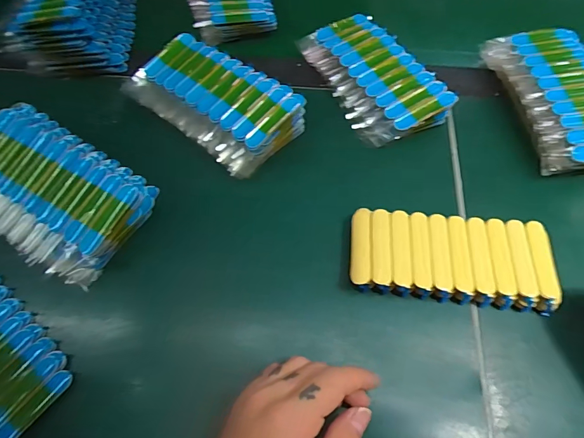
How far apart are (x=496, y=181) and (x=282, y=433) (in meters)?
0.283

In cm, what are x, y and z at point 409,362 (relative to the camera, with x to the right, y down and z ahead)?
(8.7, 10.6, 28.5)

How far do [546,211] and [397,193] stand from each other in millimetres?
131

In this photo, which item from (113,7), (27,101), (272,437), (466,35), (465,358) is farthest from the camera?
(466,35)

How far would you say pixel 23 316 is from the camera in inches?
11.83

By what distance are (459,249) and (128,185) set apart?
262mm

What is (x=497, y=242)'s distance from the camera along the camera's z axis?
0.990 ft

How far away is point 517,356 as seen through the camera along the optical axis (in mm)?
289

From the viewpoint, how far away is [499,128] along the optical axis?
379 millimetres

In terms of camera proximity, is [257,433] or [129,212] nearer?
[257,433]

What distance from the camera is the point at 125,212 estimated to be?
0.302 m

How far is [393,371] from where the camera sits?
0.282 metres

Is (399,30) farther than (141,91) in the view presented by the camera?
Yes

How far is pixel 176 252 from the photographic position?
1.395ft

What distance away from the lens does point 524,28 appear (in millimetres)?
1655

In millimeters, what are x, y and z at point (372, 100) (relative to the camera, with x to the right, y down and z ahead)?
(77, -113, 366)

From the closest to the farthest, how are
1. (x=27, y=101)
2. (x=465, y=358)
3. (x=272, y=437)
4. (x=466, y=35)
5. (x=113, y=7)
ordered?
(x=272, y=437)
(x=465, y=358)
(x=27, y=101)
(x=113, y=7)
(x=466, y=35)

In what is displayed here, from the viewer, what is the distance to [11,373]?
28.4 cm

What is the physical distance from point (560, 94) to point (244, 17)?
32.3 cm

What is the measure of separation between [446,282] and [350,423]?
12.3 cm

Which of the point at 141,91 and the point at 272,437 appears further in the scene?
the point at 141,91

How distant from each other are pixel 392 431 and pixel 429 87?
0.296 metres

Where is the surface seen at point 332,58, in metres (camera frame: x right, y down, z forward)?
(0.042, -0.164, 0.392)
